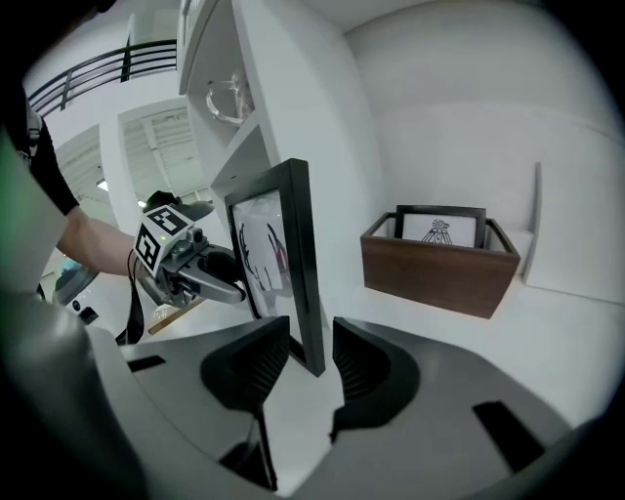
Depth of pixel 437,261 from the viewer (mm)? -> 142 mm
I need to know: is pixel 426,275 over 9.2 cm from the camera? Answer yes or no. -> yes
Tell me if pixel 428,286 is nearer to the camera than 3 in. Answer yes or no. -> no
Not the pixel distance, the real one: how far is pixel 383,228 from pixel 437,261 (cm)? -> 12.4 cm
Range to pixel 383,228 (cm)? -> 25.3 cm
